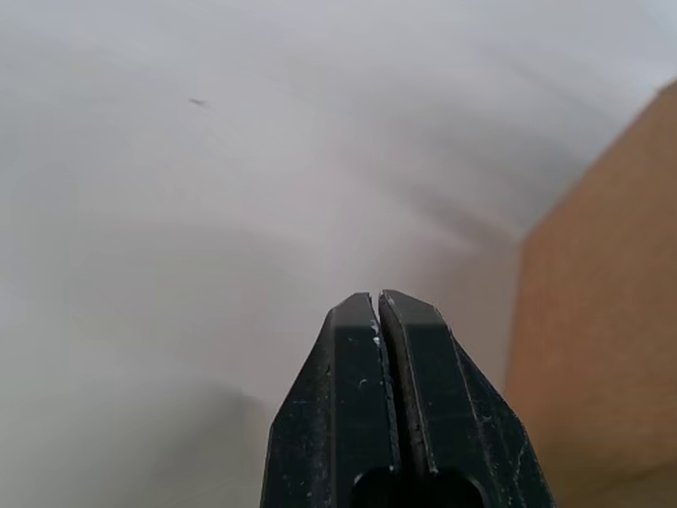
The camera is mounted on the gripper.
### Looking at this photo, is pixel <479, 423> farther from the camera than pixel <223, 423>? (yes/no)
no

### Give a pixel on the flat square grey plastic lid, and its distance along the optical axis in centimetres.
I can't find the flat square grey plastic lid in this picture.

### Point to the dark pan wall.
I don't see any dark pan wall in this image.

